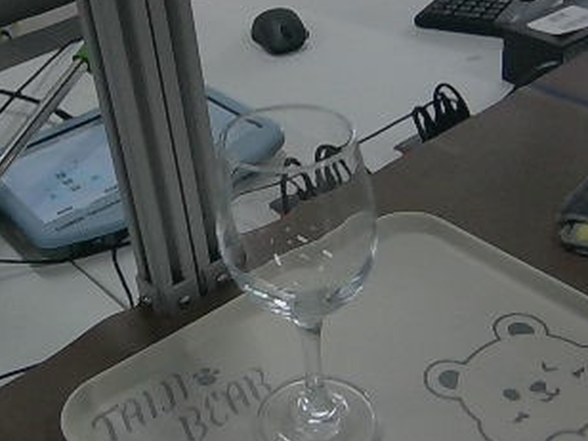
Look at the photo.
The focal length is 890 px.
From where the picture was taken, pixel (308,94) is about 1.16 m away.
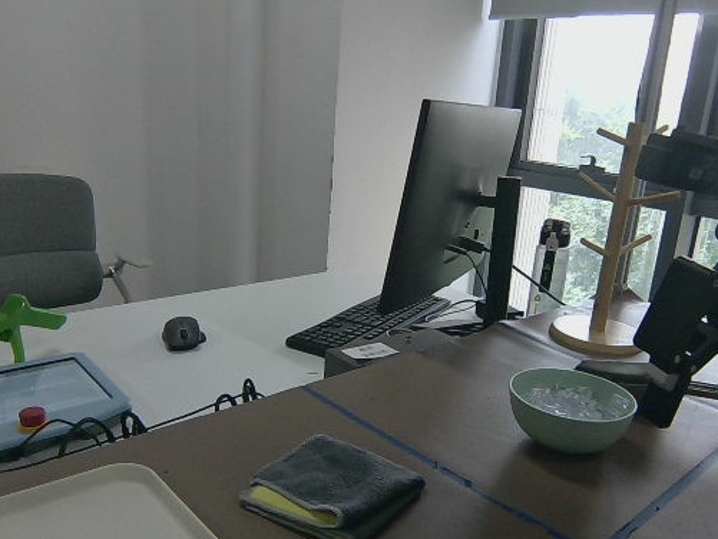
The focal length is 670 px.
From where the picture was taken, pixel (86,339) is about 1.21 m away.
